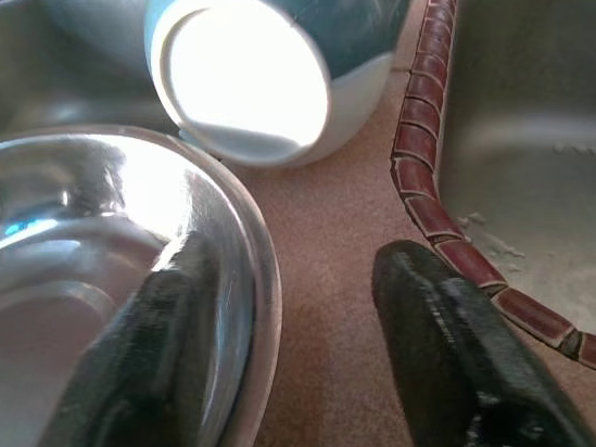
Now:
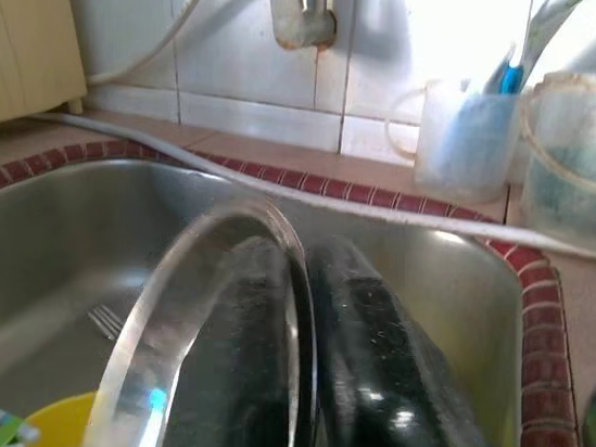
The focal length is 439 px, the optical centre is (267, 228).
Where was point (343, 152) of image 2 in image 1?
out of view
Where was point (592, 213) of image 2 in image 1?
out of view
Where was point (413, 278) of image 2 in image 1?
hidden
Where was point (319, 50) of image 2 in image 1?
out of view
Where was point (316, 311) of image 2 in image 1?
on the gripper
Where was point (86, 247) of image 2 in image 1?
[12, 89]
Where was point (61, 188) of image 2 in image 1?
out of view
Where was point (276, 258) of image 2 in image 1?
on the gripper
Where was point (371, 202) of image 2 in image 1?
out of view
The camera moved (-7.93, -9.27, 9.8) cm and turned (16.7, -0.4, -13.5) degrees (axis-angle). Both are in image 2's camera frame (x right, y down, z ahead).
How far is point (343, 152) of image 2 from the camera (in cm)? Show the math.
In image 1: out of view, so can't triangulate
Depth by eye: about 41.3 cm
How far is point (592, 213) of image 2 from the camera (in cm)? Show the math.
In image 1: out of view, so can't triangulate
Depth by eye: about 23.8 cm
